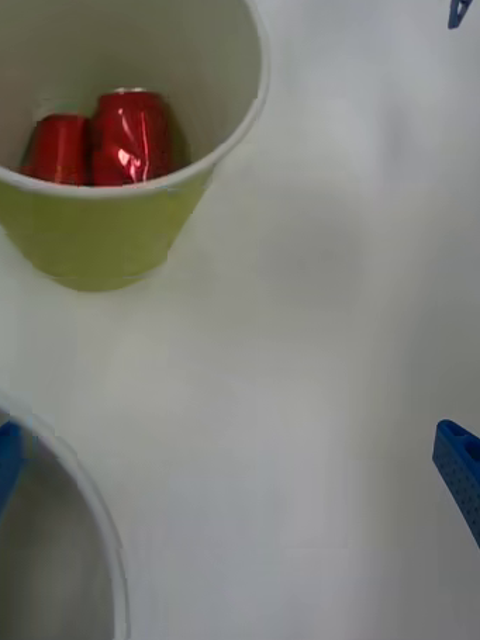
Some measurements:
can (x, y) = [128, 139]
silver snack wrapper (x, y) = not in the image
